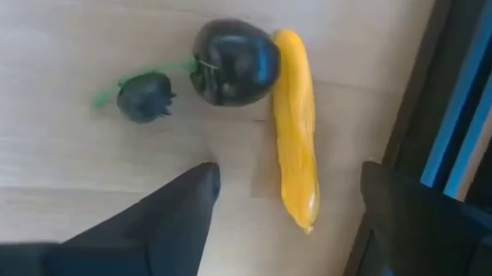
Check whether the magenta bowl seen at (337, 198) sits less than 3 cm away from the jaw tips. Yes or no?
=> No magenta bowl in view, so I can't say.
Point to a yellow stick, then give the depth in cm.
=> (297, 125), 10.6 cm
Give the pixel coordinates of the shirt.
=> I can't spot any shirt.
